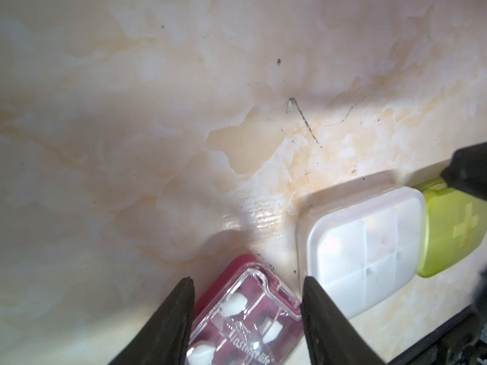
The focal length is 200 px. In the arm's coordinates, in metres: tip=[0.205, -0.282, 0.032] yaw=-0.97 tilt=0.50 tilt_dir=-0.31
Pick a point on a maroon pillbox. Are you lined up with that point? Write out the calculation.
Maroon pillbox: at (222, 277)
Going straight down, the gripper lands at: (237, 282)
Offset right in the picture: about -0.005 m
Offset up in the picture: about 0.000 m
Picture right, in the arm's axes = (cos(yaw), sin(yaw)) = (cos(-0.97), sin(-0.97)) = (0.565, -0.825)
Picture up, in the arm's axes = (-sin(yaw), cos(yaw)) = (0.825, 0.565)
Move = offset right * picture right + offset up * picture up = -0.005 * (0.565, -0.825) + 0.000 * (0.825, 0.565) = (-0.003, 0.004) m
New position = tip + move = (0.205, -0.282) + (-0.003, 0.004) = (0.202, -0.278) m
Distance to move = sqrt((-0.003)^2 + 0.004^2) = 0.005 m
Lined up (within 0.02 m)? 0.005 < 0.02, so yes
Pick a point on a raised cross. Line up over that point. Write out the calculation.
Raised cross: at (464, 225)
Going straight down, the gripper lands at: (237, 282)
Offset right in the picture: about 0.195 m
Offset up in the picture: about 0.001 m
Picture right, in the arm's axes = (cos(yaw), sin(yaw)) = (cos(-0.97), sin(-0.97)) = (0.565, -0.825)
Picture up, in the arm's axes = (-sin(yaw), cos(yaw)) = (0.825, 0.565)
Move = offset right * picture right + offset up * picture up = 0.195 * (0.565, -0.825) + 0.001 * (0.825, 0.565) = (0.111, -0.160) m
New position = tip + move = (0.205, -0.282) + (0.111, -0.160) = (0.316, -0.442) m
Distance to move = sqrt(0.111^2 + (-0.160)^2) = 0.195 m
Lined up to begin with (within 0.02 m)? 0.195 >= 0.02, so no
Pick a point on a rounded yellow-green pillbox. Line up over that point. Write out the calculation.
Rounded yellow-green pillbox: at (444, 243)
Going straight down, the gripper lands at: (237, 282)
Offset right in the picture: about 0.170 m
Offset up in the picture: about -0.009 m (measured in the arm's xy plane; from this camera angle, the point appears above the landing spot)
Picture right, in the arm's axes = (cos(yaw), sin(yaw)) = (cos(-0.97), sin(-0.97)) = (0.565, -0.825)
Picture up, in the arm's axes = (-sin(yaw), cos(yaw)) = (0.825, 0.565)
Move = offset right * picture right + offset up * picture up = 0.170 * (0.565, -0.825) + (-0.009) * (0.825, 0.565) = (0.089, -0.145) m
New position = tip + move = (0.205, -0.282) + (0.089, -0.145) = (0.294, -0.427) m
Distance to move = sqrt(0.089^2 + (-0.145)^2) = 0.170 m
Lined up to begin with (within 0.02 m)? 0.170 >= 0.02, so no
